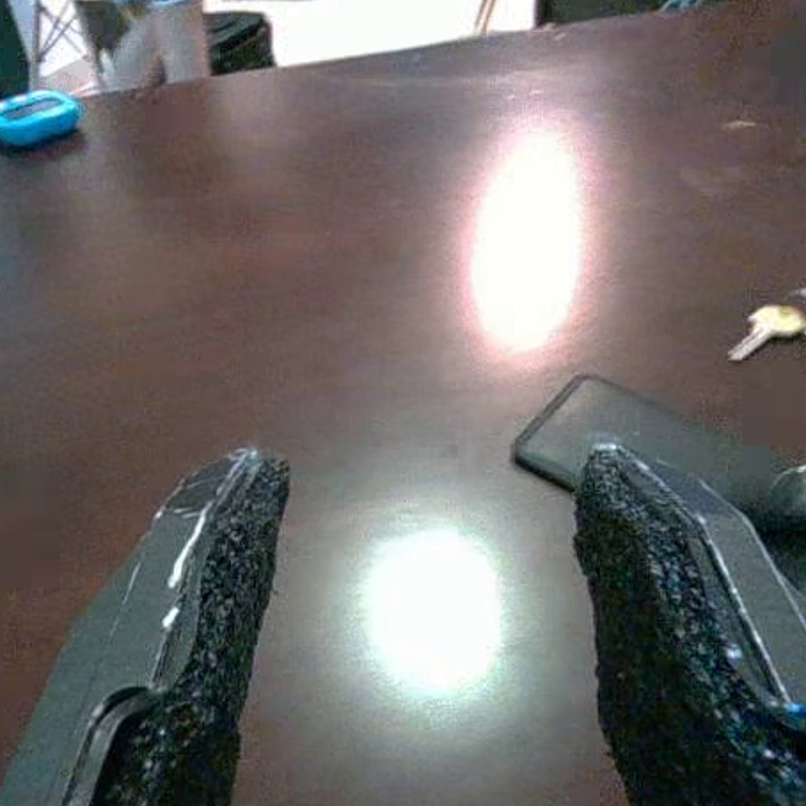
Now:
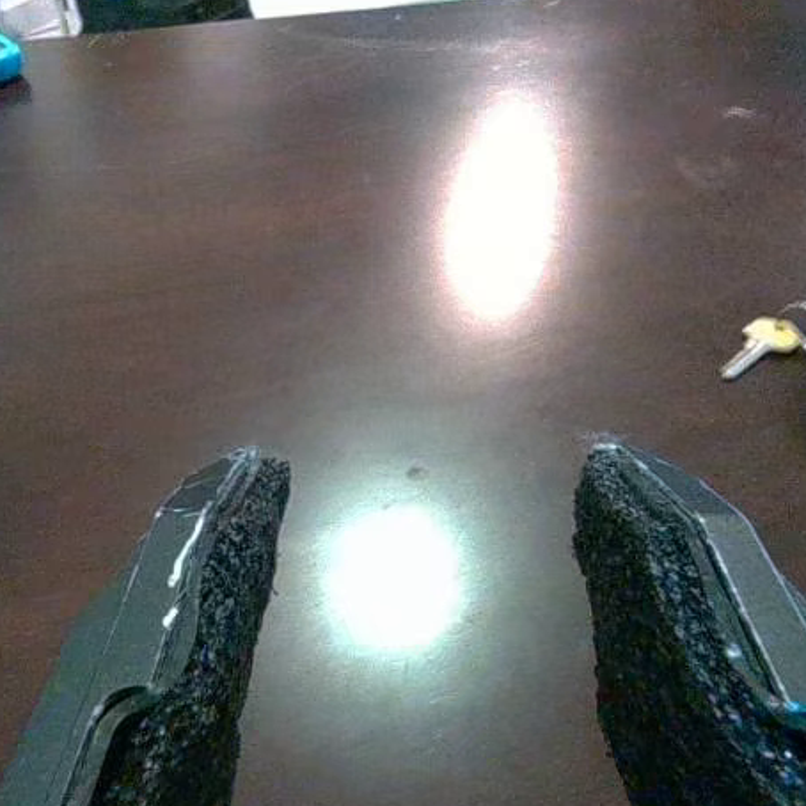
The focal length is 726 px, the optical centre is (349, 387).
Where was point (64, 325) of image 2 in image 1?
[125, 340]
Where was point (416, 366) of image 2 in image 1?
[444, 362]
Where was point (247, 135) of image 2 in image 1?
[281, 169]
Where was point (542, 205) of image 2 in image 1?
[556, 216]
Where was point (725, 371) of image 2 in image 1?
[732, 355]
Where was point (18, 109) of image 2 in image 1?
[76, 156]
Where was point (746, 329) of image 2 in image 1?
[752, 316]
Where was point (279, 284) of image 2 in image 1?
[316, 297]
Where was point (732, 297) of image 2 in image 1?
[739, 289]
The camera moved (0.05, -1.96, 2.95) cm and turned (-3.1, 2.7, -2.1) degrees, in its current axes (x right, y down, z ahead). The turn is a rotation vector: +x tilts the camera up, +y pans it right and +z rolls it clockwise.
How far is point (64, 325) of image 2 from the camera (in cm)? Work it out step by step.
Match in image 1: (125, 340)
Lens distortion: small
With the camera's turn undone = (125, 340) rotated by (3.1, -2.7, 2.1) degrees = (88, 290)
Shift in y = 290 - 325 = -35 px
Pixels from centre = 290 - 387 = -97 px
Depth = (focal length · move down - pixels from centre · move ahead) / shift = (726 · (-1.96) - (-97) · 2.95) / (-35) = (-1422.96 - (-286.15)) / (-35) = -1136.81 / (-35) = 32.5 cm
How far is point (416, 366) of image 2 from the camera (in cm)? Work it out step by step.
Match in image 1: (444, 362)
Lens distortion: small
With the camera's turn undone = (444, 362) rotated by (3.1, -2.7, 2.1) degrees = (411, 326)
Shift in y = 326 - 366 = -40 px
Pixels from centre = 326 - 387 = -61 px
Depth = (focal length · move down - pixels from centre · move ahead) / shift = (726 · (-1.96) - (-61) · 2.95) / (-40) = (-1422.96 - (-179.95)) / (-40) = -1243.01 / (-40) = 31.1 cm
